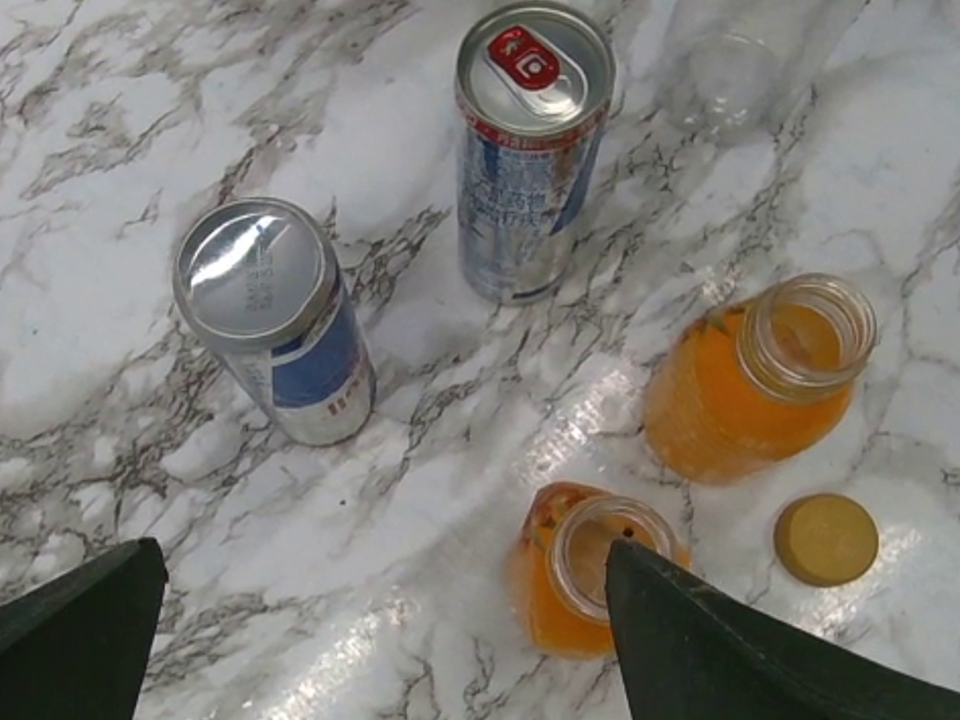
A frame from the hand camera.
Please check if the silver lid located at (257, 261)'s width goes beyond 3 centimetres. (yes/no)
yes
